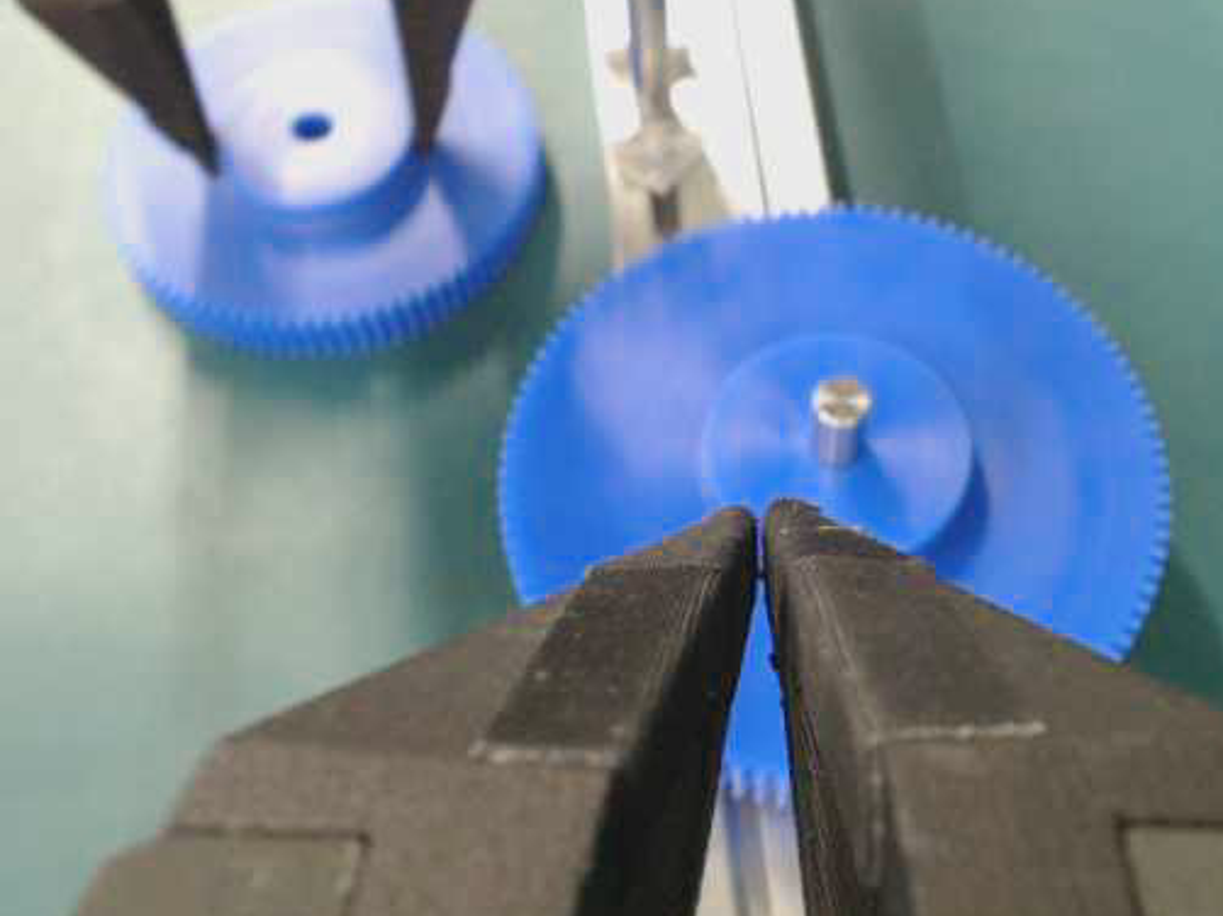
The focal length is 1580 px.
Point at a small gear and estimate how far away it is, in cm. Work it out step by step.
Location: (332, 239)
Endpoints: (111, 202), (542, 154)
Span in the image = √((542 − 111)² + (202 − 154)²) = 434 px
Real span ≈ 11.6 cm
Distance = focal length × real span / span in the image = 1580 × 11.6 / 434 = 42.2 cm
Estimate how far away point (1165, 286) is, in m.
0.45
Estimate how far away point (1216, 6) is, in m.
0.50
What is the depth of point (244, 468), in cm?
41.5
